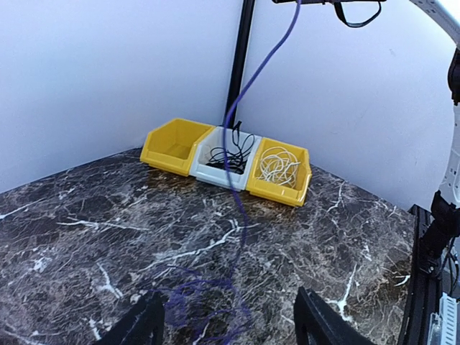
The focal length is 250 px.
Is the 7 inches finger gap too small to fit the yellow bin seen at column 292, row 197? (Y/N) N
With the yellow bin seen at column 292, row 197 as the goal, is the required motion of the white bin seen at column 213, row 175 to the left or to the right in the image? Right
